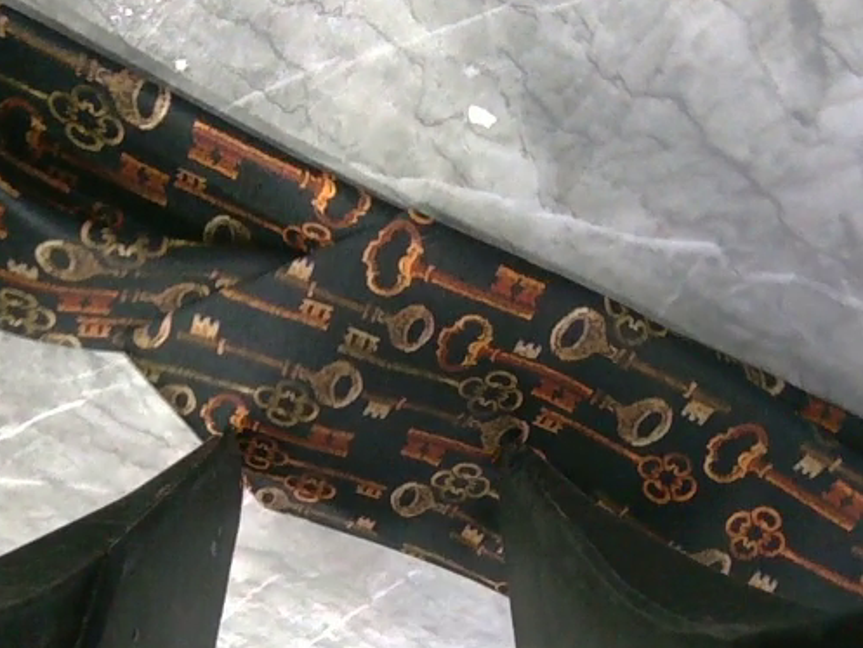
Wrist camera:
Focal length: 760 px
Query: Measure the sideways offset of the fabric at x=335, y=330 from the jaws. Measure in inches. Answer in JSON. Use signs: + is right.
Result: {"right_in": -0.2}
Query: How far in front of the tool tip does the fabric at x=335, y=330 sit along the gripper's pointing direction, ignoring sideways offset, in inches? Answer in JSON.
Result: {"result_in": 0.3}
